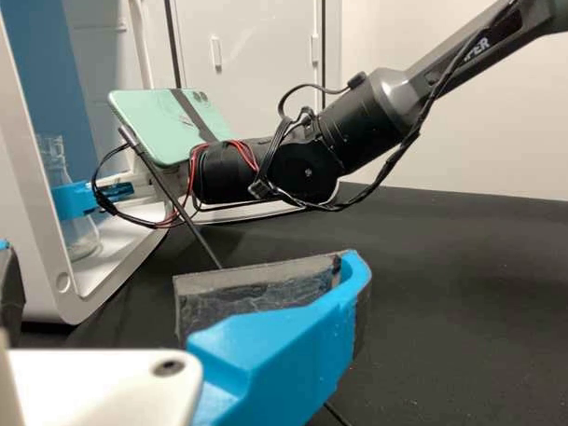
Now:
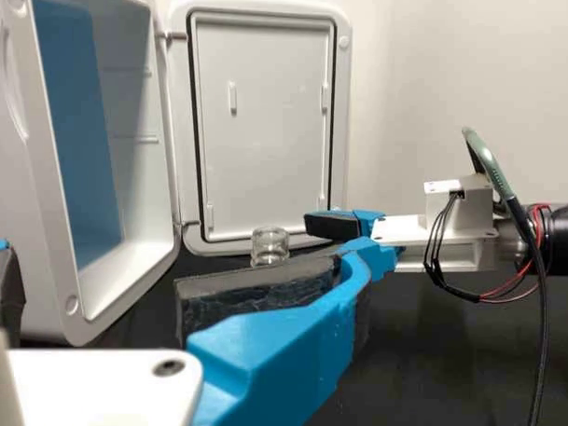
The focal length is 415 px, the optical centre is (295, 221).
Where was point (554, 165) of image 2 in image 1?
[554, 112]
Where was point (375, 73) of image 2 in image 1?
[366, 20]
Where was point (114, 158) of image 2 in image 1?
[93, 124]
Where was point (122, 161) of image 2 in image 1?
[102, 128]
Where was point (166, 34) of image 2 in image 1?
out of view
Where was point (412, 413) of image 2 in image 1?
[425, 372]
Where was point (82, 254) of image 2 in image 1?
[69, 229]
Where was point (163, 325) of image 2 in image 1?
[162, 298]
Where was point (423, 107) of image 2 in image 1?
[419, 56]
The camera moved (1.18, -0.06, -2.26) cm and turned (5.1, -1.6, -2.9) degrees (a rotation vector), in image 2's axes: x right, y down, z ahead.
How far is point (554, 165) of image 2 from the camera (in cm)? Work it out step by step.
In image 1: (554, 112)
Lens distortion: small
With the camera's turn undone = (554, 112) rotated by (-5.1, 1.6, 2.9) degrees = (570, 162)
Disparity in x = 570 - 554 = 16 px
Pixels from centre = 570 - 295 = 275 px
Depth = (focal length · move right - pixels from centre · move ahead) / disparity = (415 · 1.18 - 275 · (-2.26)) / 16 = (489.7 - (-621.5)) / 16 = 1111.2 / 16 = 69.5 cm
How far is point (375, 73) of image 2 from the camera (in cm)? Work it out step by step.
In image 1: (366, 20)
Lens distortion: small
With the camera's turn undone = (366, 20) rotated by (-5.1, 1.6, 2.9) degrees = (384, 67)
Disparity in x = 384 - 375 = 9 px, too small to triangulate
Depth ≈ 73.7 cm
